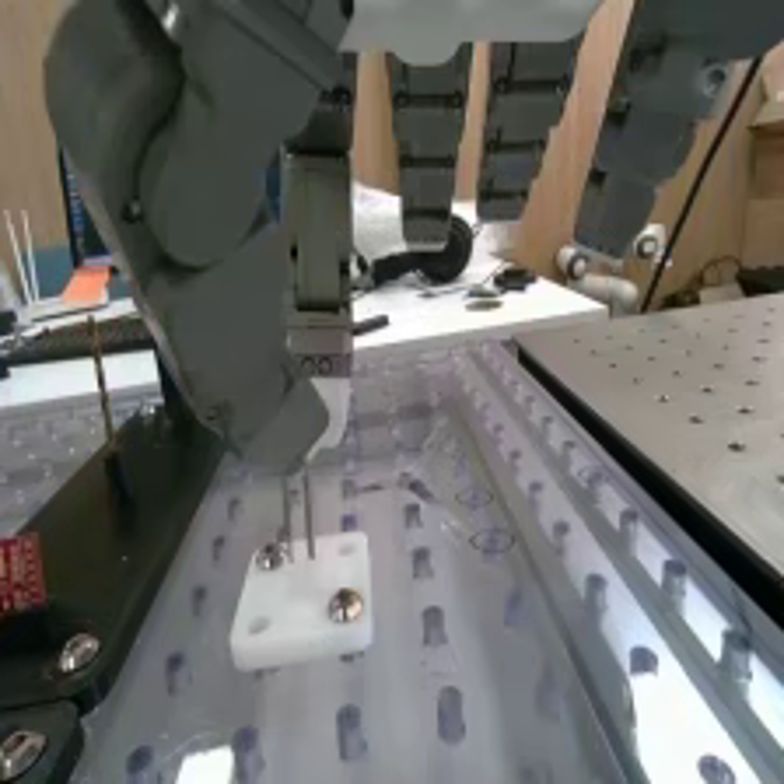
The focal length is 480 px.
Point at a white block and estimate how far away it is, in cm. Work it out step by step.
Pixel: (281, 617)
Edge pixels: (235, 612), (370, 589)
Apparent span = √((370 − 235)² + (612 − 589)²) = 137 px
Physical span ≈ 4.0 cm
Distance = focal length × physical span ÷ apparent span = 480 × 4.0 ÷ 137 = 14.0 cm
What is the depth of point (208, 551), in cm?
17.9
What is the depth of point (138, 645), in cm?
14.3
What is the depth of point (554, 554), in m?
0.156
